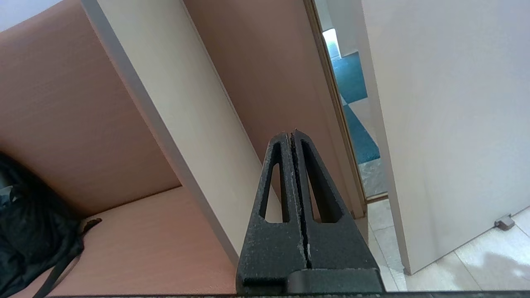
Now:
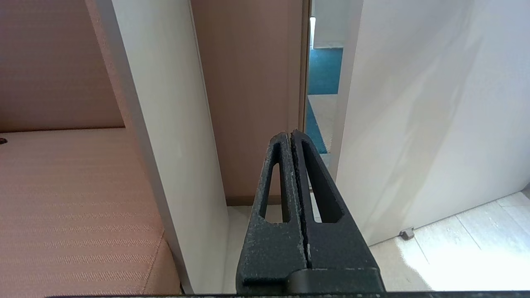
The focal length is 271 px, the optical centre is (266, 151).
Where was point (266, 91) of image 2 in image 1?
[301, 116]
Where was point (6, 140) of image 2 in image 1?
[100, 219]
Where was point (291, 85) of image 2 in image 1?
[323, 102]
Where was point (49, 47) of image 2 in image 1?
[115, 135]
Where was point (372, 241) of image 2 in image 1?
[463, 239]
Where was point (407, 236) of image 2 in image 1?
[506, 226]
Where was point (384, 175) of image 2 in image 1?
[450, 165]
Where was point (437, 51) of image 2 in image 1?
[463, 22]
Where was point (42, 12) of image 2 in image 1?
[105, 110]
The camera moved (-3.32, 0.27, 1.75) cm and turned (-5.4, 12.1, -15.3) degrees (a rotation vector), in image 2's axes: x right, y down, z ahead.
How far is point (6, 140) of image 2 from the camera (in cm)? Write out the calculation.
In image 1: (100, 219)
Lens distortion: small
Without the rotation = (100, 219) rotated by (5.4, -12.1, 15.3) degrees = (0, 140)
Parallax in x = 0 - 6 = -6 px, too small to triangulate
Depth ≈ 84.9 cm
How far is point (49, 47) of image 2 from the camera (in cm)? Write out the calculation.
In image 1: (115, 135)
Lens distortion: small
Without the rotation = (115, 135) rotated by (5.4, -12.1, 15.3) degrees = (41, 50)
Parallax in x = 41 - 49 = -8 px, too small to triangulate
Depth ≈ 75.7 cm
